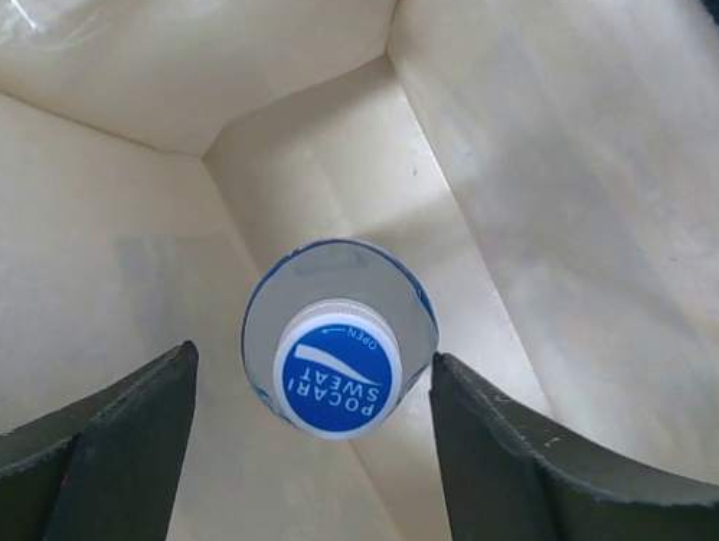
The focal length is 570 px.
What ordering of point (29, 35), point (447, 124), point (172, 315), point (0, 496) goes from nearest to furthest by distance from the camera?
point (0, 496) → point (29, 35) → point (172, 315) → point (447, 124)

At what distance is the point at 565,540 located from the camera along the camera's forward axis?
65 mm

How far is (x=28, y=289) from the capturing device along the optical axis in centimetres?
12.4

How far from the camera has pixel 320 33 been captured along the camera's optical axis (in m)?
0.230

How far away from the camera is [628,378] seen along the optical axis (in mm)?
242

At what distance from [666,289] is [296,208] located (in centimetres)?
20.0

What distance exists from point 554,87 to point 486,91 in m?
0.056

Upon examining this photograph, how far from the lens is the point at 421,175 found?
32.5cm

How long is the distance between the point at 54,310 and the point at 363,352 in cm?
7.5

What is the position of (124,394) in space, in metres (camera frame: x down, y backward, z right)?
(0.023, -0.103, -0.044)

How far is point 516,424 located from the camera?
0.313 feet

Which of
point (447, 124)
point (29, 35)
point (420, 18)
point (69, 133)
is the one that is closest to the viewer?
point (29, 35)

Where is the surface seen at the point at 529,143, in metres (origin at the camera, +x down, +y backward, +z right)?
(-0.046, -0.211, 0.062)

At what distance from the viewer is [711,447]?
0.651 feet

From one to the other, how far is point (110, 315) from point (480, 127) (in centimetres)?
17.2

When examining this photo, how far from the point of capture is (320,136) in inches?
12.68

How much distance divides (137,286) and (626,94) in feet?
0.487

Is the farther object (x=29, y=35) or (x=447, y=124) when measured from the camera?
(x=447, y=124)

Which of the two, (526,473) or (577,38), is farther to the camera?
(577,38)

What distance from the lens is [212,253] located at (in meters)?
0.268

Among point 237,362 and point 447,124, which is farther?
point 447,124

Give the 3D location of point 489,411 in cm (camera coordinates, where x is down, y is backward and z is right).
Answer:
(2.5, -10.2, 2.3)

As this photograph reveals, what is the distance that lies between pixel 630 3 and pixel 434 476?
0.279 m
